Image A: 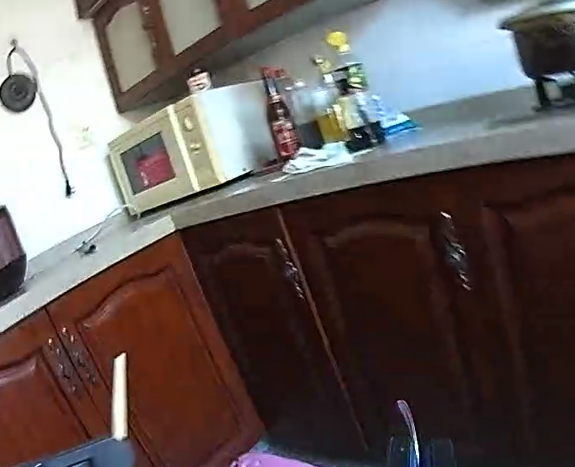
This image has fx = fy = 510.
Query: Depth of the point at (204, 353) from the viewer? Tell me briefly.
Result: The point at (204, 353) lies at roughly 1.39m from the camera.
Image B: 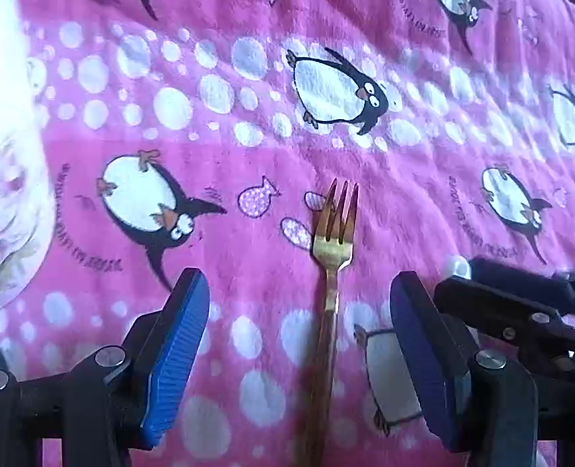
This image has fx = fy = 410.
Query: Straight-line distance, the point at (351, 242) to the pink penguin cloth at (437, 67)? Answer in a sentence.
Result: The straight-line distance between the point at (351, 242) and the pink penguin cloth at (437, 67) is 0.13m.
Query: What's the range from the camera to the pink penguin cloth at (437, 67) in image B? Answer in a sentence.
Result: Along the camera's viewing axis, the pink penguin cloth at (437, 67) in image B is 0.22m out.
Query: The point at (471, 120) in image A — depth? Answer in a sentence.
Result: The camera sees the point at (471, 120) in image A at a depth of 1.07m.
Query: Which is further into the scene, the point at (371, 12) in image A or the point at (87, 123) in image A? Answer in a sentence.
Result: Of the point at (371, 12) in image A and the point at (87, 123) in image A, the more remote from the camera is the point at (87, 123) in image A.
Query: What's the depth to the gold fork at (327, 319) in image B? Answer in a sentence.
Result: The gold fork at (327, 319) in image B lies at roughly 0.16m from the camera.
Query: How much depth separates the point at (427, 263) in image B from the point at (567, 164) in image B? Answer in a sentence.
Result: The camera's distance to the point at (567, 164) in image B is greater than its distance to the point at (427, 263) in image B by 0.05m.
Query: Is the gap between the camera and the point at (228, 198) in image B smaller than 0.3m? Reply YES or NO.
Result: YES
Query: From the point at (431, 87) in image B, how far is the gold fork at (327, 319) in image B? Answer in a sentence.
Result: The distance separating the point at (431, 87) in image B and the gold fork at (327, 319) in image B is roughly 0.15m.
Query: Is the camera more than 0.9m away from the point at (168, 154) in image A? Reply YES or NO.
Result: YES
